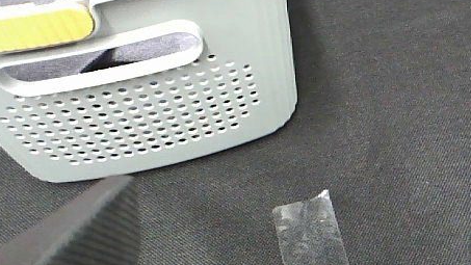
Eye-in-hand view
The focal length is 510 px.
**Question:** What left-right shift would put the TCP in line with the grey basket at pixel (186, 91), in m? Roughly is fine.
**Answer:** left 0.08

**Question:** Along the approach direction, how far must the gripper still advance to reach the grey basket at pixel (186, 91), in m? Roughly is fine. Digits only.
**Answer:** 0.22

